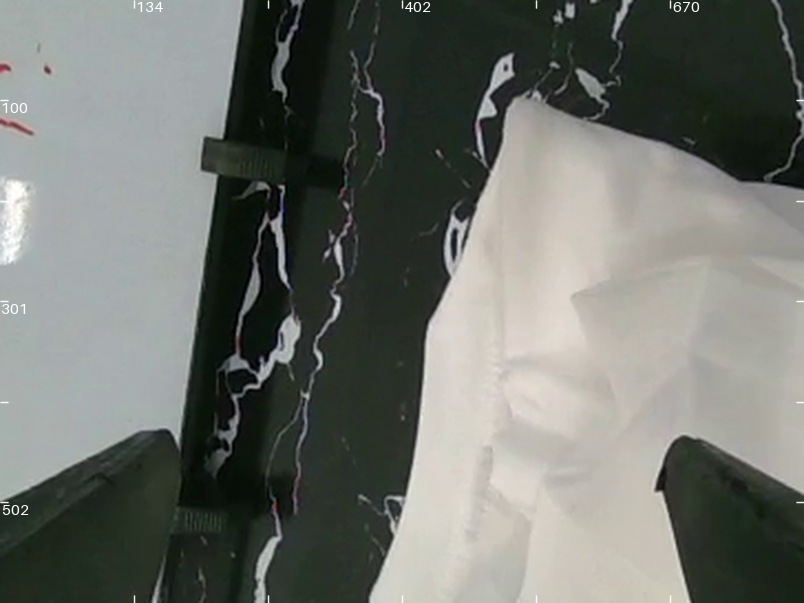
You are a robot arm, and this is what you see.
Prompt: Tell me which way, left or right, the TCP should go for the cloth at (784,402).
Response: Right!

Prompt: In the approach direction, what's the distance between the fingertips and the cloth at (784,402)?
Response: I'd say 4.6cm.

